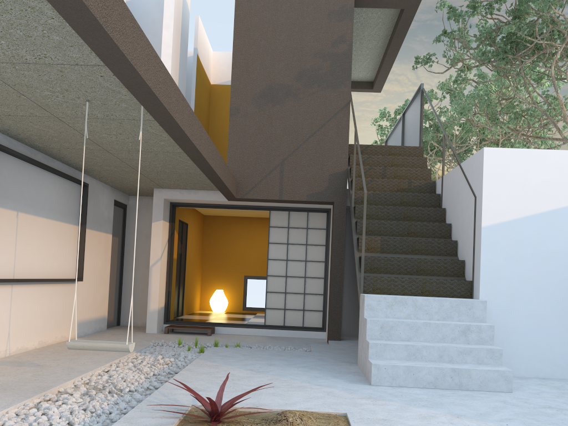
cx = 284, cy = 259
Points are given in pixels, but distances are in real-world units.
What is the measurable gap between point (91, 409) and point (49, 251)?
2980mm

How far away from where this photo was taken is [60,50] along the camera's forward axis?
9.35 ft

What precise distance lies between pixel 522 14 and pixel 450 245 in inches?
139

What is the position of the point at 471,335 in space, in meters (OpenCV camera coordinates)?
(1.70, 0.69, 4.45)

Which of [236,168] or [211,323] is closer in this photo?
[236,168]

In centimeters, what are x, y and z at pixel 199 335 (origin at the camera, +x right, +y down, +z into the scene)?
(-126, 114, 736)

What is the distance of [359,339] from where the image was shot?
4.96 m

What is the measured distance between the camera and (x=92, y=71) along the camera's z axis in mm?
3134

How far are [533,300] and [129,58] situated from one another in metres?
4.20

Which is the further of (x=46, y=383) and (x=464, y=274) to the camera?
(x=464, y=274)

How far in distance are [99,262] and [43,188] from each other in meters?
1.85

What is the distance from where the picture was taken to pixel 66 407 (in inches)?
129

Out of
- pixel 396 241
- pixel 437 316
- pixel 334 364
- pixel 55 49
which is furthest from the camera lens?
pixel 396 241

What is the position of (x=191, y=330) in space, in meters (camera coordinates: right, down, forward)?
(-1.45, 1.12, 7.69)

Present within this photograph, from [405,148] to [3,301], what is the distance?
5.59 meters

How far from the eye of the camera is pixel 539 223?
482 centimetres

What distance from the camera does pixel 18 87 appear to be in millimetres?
3475

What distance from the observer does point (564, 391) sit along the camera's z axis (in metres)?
4.18

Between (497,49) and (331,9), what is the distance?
8.66 feet

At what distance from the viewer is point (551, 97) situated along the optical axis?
759 cm

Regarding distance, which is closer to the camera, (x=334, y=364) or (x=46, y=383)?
(x=46, y=383)

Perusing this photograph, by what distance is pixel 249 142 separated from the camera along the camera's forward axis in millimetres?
7103

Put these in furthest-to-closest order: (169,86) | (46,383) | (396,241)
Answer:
(396,241) > (46,383) > (169,86)
